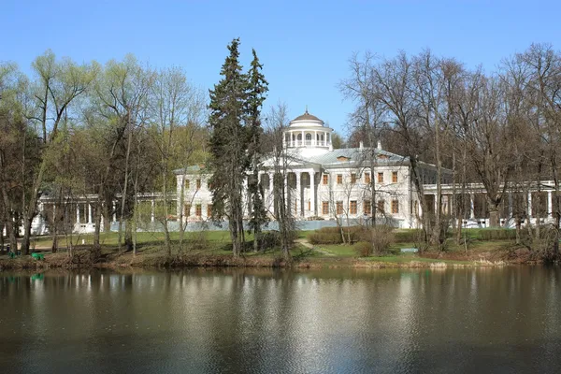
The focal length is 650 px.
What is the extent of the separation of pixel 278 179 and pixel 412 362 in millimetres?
25140

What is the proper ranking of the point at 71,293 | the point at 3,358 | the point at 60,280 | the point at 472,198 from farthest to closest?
1. the point at 472,198
2. the point at 60,280
3. the point at 71,293
4. the point at 3,358

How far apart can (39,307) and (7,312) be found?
126cm

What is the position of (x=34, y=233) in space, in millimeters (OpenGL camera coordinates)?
(-23868, -4484, -63062)

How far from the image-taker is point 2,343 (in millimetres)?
17891

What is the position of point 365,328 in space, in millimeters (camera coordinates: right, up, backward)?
(2486, -4162, -19125)

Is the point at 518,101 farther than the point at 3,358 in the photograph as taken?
Yes

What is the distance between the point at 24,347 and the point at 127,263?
22.6 m

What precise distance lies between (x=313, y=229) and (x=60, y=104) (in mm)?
23166

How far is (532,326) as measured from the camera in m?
19.1

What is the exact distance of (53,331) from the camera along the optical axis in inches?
759

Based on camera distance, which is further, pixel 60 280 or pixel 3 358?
pixel 60 280

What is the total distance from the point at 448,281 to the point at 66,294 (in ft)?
55.1

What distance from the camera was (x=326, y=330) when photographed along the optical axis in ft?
62.1

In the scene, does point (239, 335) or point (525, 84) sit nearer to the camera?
point (239, 335)

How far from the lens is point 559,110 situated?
37.4 meters

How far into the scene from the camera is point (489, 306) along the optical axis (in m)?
22.7

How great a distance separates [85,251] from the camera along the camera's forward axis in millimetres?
41375

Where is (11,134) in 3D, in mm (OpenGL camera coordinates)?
(-16828, 3307, -40750)

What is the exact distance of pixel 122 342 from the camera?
17.7 meters

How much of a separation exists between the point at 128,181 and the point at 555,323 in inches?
1385

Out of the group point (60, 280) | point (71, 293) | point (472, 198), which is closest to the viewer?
point (71, 293)

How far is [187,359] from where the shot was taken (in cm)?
1573
